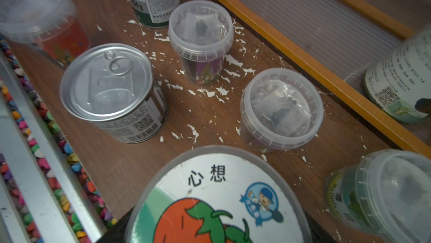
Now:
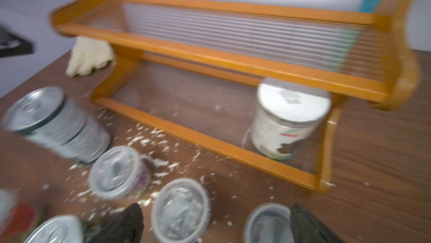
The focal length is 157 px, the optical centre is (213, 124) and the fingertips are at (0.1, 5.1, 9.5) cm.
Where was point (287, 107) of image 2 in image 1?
out of view
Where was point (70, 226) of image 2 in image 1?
[138, 62]
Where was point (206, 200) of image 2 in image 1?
[322, 112]
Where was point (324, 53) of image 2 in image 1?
out of view
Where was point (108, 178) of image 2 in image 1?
[189, 33]
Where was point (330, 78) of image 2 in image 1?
out of view
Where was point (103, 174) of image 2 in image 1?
[185, 24]
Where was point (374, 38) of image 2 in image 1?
out of view
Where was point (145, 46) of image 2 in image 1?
out of view
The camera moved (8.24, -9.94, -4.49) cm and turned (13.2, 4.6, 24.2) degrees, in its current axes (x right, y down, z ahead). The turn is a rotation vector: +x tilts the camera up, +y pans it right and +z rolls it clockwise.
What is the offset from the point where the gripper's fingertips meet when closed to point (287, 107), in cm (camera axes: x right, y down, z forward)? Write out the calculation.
Same point in image 1: out of view, so can't triangulate
Depth by eye ≈ 18.4 cm
Right of the camera = (x - centre x) · depth / focal length = (287 - 213) · 18.4 / 157 = 8.7 cm
Down from the camera = (y - centre y) · depth / focal length = (107 - 124) · 18.4 / 157 = -2.0 cm
From the fingertips = (right, down, depth) - fingertips = (8.7, -2.0, 18.4) - (0.1, 5.1, 9.5) = (8.6, -7.1, 8.9) cm
Between the fingers? no
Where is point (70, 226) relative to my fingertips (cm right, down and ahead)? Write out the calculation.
Same point in image 1: (138, 62)
Lens distortion: small, but non-square pixels can throw off triangulation
Depth by eye ≈ 18.9 cm
Right of the camera ≈ -17.3 cm
Down from the camera ≈ 11.5 cm
From the fingertips = (right, down, depth) - fingertips = (-17.3, 11.5, 18.9) - (0.1, 5.1, 9.5) = (-17.4, 6.4, 9.4) cm
Between the fingers? no
